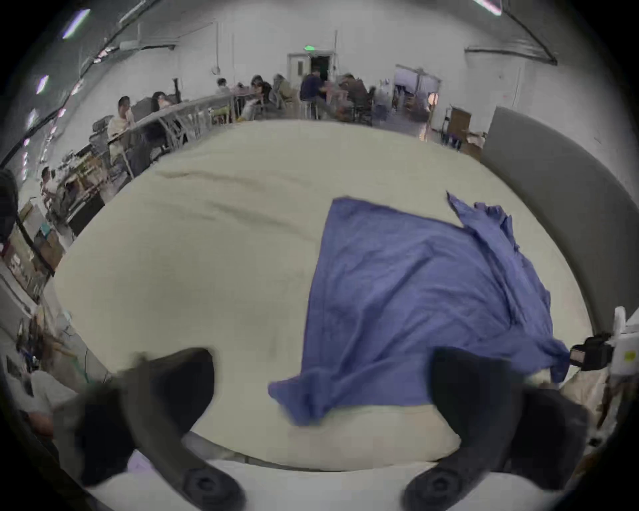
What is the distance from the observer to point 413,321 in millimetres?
225

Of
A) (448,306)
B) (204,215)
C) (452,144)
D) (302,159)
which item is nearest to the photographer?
(448,306)

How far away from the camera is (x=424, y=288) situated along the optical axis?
258 millimetres

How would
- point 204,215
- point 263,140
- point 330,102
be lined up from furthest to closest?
point 330,102 > point 263,140 > point 204,215

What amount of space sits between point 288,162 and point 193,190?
28.7cm

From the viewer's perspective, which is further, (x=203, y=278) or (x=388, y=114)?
(x=388, y=114)

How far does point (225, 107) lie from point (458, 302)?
516.4 centimetres

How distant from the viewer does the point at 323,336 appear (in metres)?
0.214

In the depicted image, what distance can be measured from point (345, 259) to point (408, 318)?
126mm

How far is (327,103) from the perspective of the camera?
3.089 m

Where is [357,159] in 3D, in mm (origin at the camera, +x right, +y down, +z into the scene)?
(127, -322, 572)

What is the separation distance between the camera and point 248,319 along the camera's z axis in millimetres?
218

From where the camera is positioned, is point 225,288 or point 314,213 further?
point 314,213

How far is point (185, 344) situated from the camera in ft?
0.609

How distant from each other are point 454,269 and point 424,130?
6.733 metres

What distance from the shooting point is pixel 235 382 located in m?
0.168

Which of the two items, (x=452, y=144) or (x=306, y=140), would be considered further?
(x=452, y=144)

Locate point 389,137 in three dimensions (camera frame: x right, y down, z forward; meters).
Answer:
(0.396, -0.679, 0.899)

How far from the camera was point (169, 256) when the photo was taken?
27.1 cm

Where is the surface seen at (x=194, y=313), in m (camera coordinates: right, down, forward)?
(-0.171, 0.078, 0.214)

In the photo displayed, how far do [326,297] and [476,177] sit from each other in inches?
38.48

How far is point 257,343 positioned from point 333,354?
0.090 m

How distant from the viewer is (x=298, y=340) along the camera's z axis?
0.681 feet
